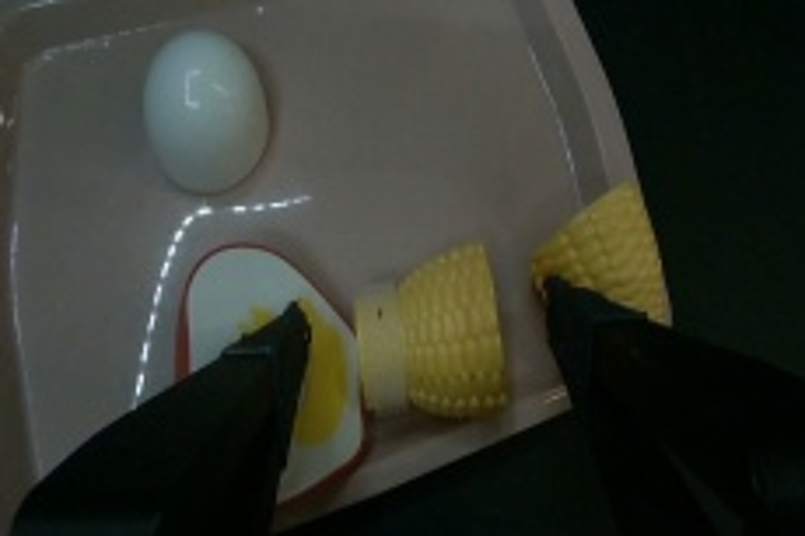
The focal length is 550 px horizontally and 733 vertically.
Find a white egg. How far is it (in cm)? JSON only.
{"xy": [204, 103], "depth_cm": 16.6}
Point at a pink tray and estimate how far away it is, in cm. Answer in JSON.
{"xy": [435, 82], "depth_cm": 20.7}
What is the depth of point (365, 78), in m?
0.203
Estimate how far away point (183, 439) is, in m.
0.085
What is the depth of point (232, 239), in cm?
17.9
